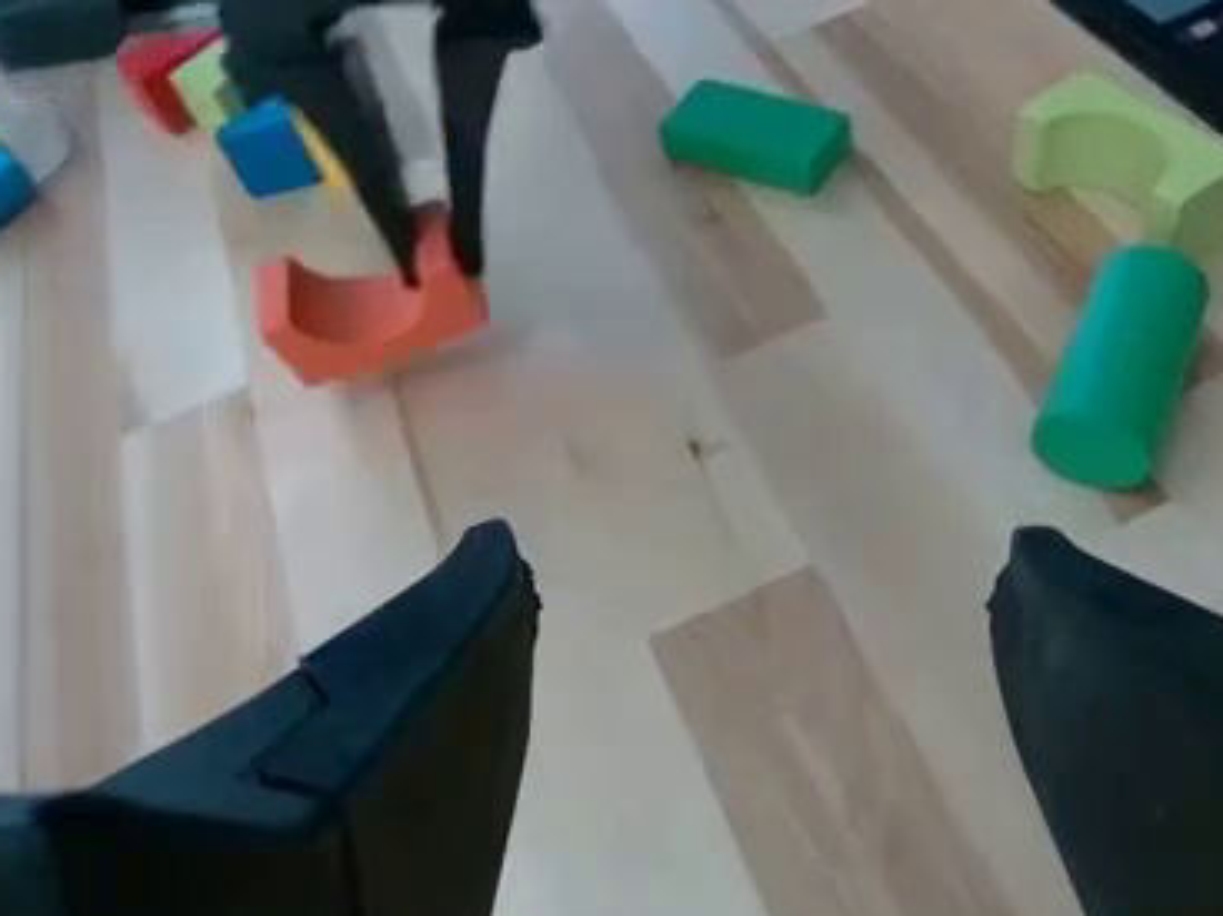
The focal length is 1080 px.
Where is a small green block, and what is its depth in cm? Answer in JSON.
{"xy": [751, 134], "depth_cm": 36.1}
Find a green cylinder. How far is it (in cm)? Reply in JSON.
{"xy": [1104, 418], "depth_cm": 25.7}
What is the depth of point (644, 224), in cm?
36.6
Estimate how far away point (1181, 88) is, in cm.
35.6
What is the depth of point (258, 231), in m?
0.403
